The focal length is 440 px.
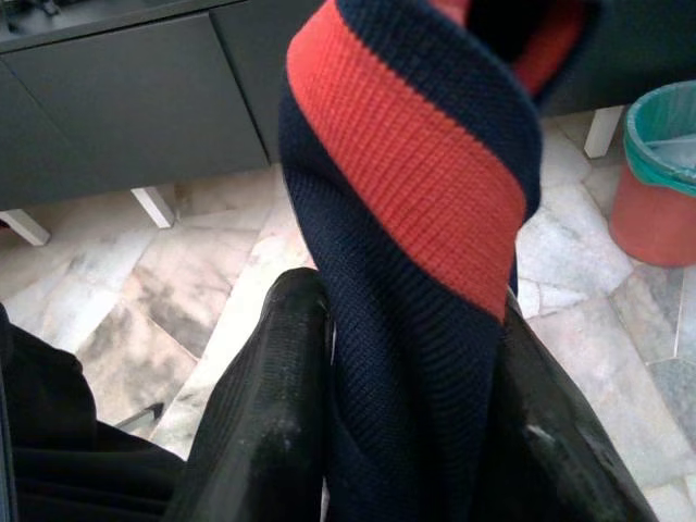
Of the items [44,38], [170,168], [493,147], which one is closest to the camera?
[493,147]

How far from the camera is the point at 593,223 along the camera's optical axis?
954 millimetres

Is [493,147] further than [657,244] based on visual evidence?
No

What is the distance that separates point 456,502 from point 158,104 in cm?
90.6

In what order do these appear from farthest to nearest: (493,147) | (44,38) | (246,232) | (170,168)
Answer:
(246,232), (170,168), (44,38), (493,147)

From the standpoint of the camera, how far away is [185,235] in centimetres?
115.9

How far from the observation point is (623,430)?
714 millimetres

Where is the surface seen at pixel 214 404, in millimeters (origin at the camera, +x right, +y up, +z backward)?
(-20, -20, -62)

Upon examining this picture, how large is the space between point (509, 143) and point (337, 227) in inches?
1.01

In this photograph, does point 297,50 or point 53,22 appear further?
point 53,22

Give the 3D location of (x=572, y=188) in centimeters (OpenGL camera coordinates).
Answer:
(51.3, 16.6, -101.8)

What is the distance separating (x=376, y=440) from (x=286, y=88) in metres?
0.05

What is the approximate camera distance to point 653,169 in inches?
27.79

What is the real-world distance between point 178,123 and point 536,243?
0.78 meters

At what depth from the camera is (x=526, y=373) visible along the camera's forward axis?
0.06m

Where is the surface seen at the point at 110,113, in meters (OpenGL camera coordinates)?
(-0.463, 0.279, -0.831)

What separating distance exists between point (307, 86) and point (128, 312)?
1.12 m

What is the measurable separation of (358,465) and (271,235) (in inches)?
42.13

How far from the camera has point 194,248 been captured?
1127 mm

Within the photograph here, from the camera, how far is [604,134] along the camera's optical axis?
3.312ft

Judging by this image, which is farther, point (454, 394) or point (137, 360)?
point (137, 360)

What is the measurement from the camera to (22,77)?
787 mm

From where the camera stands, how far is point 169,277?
1082 mm
